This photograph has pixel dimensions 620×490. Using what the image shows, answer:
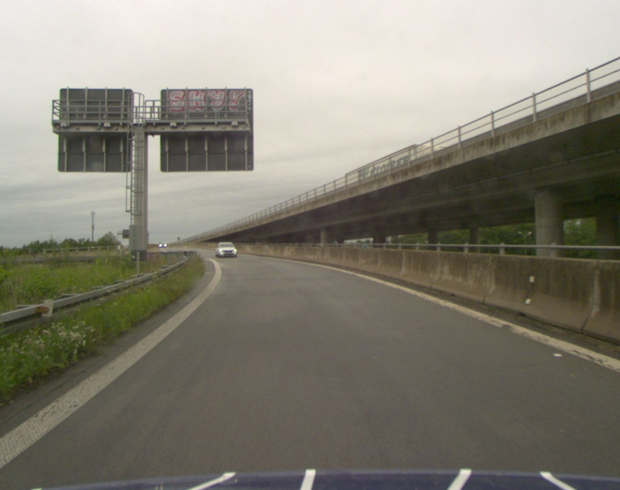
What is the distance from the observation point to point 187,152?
23226 mm

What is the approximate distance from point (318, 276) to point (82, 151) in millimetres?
13646

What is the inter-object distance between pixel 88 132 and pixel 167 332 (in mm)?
17477

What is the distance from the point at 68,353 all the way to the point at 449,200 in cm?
2521

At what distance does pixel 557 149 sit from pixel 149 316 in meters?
15.9

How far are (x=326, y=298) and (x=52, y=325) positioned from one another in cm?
720

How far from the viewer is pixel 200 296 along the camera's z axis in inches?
551

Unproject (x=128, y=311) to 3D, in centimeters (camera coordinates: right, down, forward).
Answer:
(-363, 133, 919)

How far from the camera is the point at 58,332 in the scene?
667cm

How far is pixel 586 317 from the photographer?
6.30 meters

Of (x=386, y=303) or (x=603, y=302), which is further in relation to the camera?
(x=386, y=303)

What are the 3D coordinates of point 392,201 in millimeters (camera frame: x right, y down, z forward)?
(6112, -3283, 34185)

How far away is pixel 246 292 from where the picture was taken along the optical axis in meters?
14.8

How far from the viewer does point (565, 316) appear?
6.70 metres

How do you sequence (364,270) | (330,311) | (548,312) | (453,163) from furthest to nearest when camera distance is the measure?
(453,163), (364,270), (330,311), (548,312)

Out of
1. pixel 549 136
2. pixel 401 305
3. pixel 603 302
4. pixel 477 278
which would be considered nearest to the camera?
pixel 603 302

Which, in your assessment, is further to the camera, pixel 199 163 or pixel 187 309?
pixel 199 163

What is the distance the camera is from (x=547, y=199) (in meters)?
21.3

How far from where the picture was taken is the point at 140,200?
22.4 m

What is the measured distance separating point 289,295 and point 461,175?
13658mm

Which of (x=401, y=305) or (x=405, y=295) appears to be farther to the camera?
(x=405, y=295)

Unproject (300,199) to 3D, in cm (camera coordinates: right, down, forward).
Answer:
(-96, -454, 4545)

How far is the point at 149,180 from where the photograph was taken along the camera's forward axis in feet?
74.6
